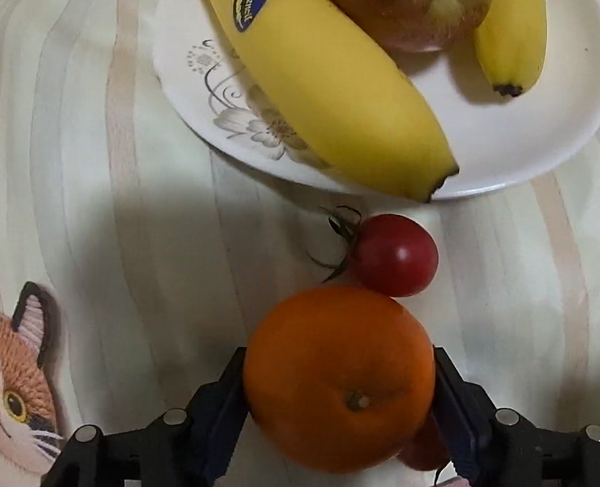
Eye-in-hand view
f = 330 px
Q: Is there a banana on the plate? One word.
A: Yes
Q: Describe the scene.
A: A dark gripper is around an orange fruit with a small red tomato just beyond it, on a pale striped cloth. Behind them is a white plate with a floral pattern, holding bananas and a reddish round fruit. Part of an embroidered animal face with a yellow eye shows at the left edge.
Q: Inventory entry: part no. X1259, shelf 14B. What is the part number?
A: The part number is X1259.
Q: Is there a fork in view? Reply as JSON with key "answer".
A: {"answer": "no"}
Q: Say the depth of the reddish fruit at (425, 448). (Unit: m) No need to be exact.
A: ~0.09 meters
